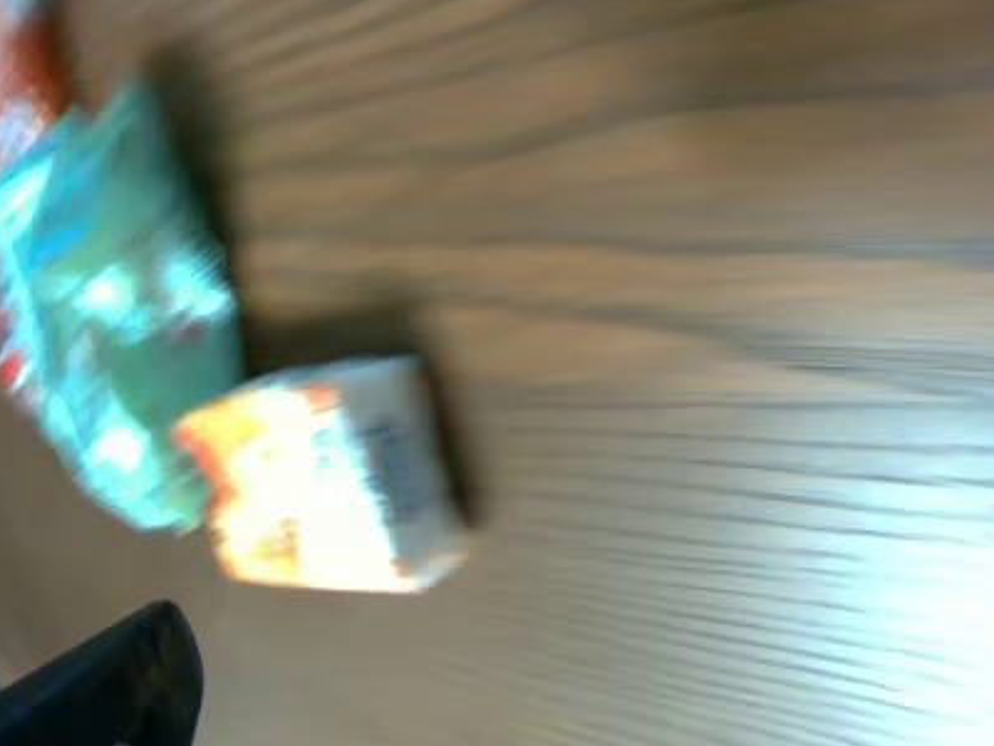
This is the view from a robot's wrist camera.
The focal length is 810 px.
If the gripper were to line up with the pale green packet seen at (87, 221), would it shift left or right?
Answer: left
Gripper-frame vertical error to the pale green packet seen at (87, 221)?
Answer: up 0.9 in
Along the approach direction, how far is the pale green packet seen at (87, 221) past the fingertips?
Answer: ~4.4 in
